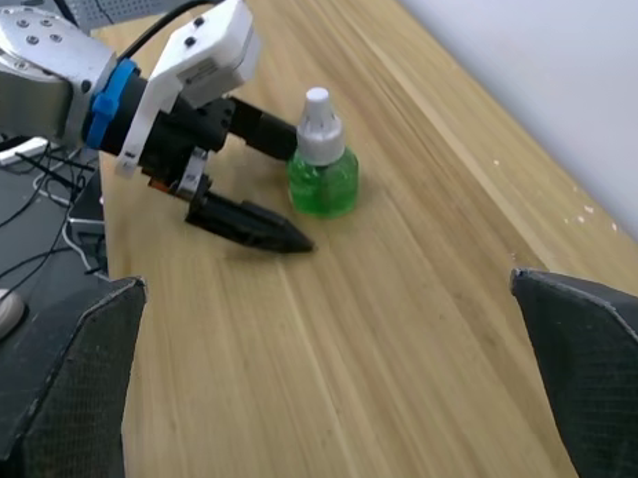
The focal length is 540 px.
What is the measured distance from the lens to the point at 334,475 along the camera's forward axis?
261 mm

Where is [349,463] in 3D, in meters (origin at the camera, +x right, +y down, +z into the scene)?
(0.014, 0.109, 0.264)

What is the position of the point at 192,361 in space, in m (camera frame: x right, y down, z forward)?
(-0.073, 0.071, 0.306)

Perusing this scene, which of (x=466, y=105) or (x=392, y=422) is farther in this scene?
(x=466, y=105)

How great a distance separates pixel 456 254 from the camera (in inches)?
13.66

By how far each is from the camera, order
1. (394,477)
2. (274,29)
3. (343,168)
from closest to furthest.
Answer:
(394,477)
(343,168)
(274,29)

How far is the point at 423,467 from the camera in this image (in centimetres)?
26.1

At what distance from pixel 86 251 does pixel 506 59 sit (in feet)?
3.113

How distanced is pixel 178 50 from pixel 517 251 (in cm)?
23.7

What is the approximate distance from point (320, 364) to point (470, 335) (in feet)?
0.280

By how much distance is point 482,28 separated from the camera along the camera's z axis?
47.3 cm

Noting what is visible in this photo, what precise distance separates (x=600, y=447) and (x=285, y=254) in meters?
0.283

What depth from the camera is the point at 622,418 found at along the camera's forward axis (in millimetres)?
74

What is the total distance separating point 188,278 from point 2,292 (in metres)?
0.911

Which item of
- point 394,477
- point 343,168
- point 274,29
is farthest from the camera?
point 274,29

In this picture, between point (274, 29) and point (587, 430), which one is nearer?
point (587, 430)

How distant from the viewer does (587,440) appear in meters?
0.082

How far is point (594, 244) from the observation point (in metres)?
0.346

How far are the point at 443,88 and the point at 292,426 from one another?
1.036 feet

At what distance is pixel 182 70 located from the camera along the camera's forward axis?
11.37 inches

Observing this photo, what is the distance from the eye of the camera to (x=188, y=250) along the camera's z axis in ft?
1.187

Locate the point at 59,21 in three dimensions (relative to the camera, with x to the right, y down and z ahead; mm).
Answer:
(-147, -123, 297)

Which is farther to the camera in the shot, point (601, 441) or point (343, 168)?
point (343, 168)
